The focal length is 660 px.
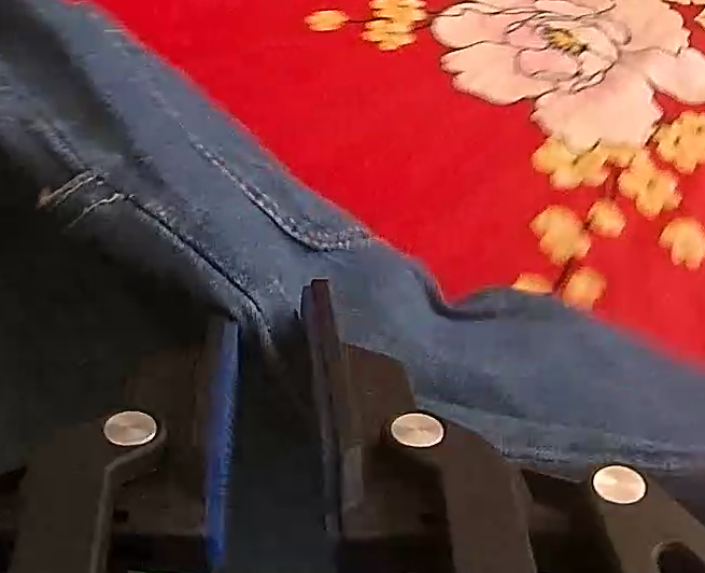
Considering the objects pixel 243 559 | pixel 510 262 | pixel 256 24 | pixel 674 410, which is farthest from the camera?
pixel 256 24

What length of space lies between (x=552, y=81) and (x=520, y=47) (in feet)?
0.098

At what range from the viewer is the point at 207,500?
0.236 feet

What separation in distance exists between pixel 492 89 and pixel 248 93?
11.4 cm

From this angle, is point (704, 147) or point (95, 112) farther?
point (704, 147)

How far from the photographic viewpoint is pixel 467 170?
262 mm

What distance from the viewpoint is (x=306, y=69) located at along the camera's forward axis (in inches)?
11.58

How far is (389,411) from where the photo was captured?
0.292 feet

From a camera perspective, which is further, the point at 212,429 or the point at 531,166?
the point at 531,166

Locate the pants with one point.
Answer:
[103,161]

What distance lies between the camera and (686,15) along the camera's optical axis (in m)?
0.344

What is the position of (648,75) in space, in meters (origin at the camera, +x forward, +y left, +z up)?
(0.306, -0.157, 0.100)

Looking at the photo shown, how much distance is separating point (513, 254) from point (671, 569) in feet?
0.592

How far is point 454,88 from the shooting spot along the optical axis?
0.961ft

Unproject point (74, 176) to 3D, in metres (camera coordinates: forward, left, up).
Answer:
(0.131, 0.059, 0.022)

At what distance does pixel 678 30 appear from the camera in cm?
33.3

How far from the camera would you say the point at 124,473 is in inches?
2.84

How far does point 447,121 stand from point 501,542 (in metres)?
0.237
